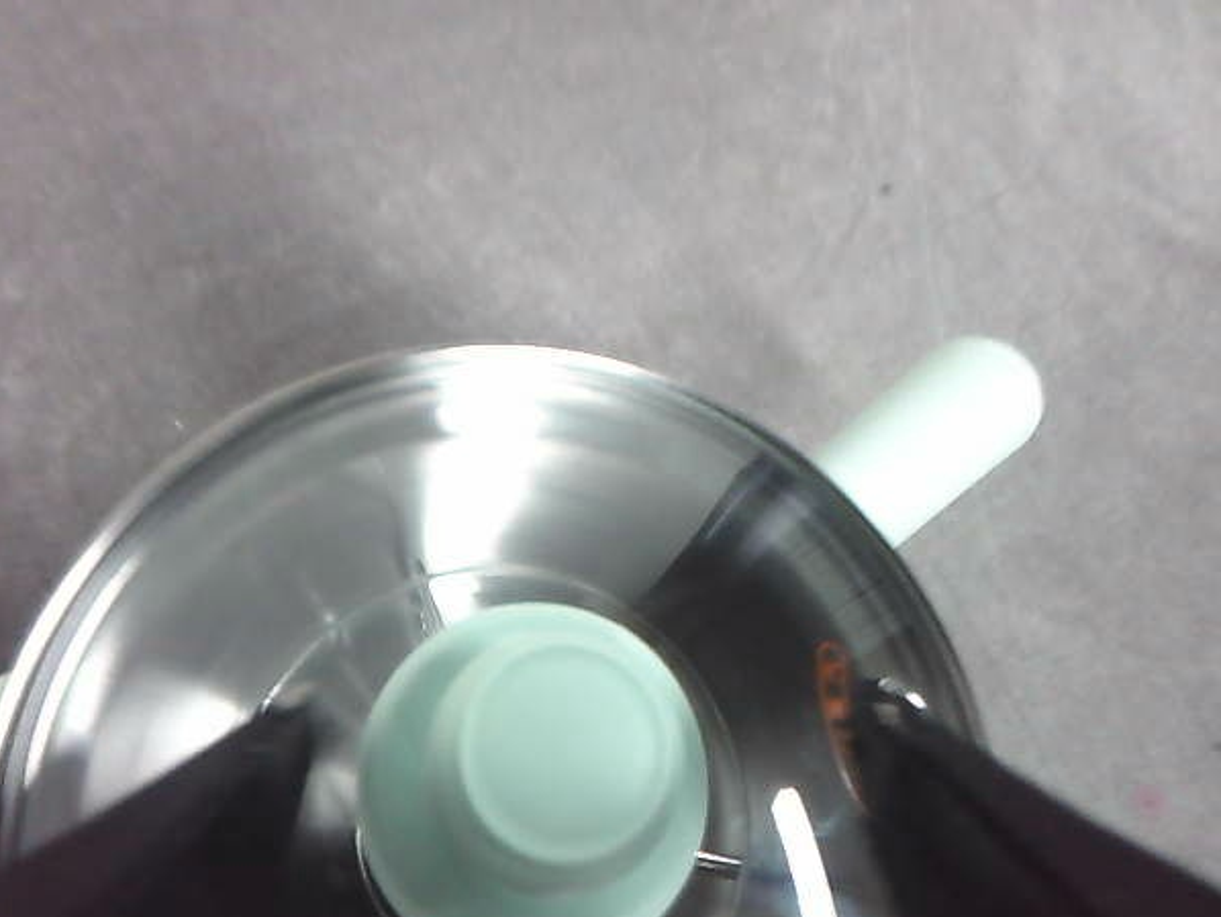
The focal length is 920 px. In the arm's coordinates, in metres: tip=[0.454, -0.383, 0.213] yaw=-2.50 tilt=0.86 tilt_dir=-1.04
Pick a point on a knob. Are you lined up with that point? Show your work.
Knob: at (531, 781)
Where the gripper would land if lowered vertically: (590, 714)
Gap right in the picture ≈ -0.008 m
Gap up in the picture ≈ -0.011 m
Picture right, in the arm's axes = (cos(yaw), sin(yaw)) = (cos(-2.50), sin(-2.50)) = (-0.801, -0.598)
Picture up, in the arm's axes = (-sin(yaw), cos(yaw)) = (0.598, -0.801)
Move = gap right × picture right + gap up × picture up = -0.008 × (-0.801, -0.598) + (-0.011) × (0.598, -0.801) = (0.000, 0.014) m
Target = tip + move = (0.454, -0.383) + (0.000, 0.014) = (0.454, -0.369) m
Length of the move = √(0.000² + 0.014²) = 0.014 m
Lined up (within 0.02 m)? 0.014 < 0.02, so yes
